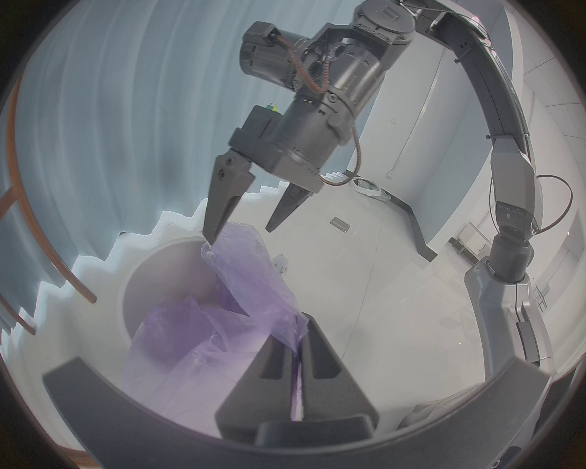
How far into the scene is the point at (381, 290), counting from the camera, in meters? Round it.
0.63 meters
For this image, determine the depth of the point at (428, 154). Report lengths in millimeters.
1390 millimeters
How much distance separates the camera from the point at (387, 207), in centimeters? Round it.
160 centimeters
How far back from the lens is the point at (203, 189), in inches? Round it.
25 inches
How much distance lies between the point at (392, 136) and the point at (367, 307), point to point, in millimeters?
1991 millimeters
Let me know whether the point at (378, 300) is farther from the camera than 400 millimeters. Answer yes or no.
yes
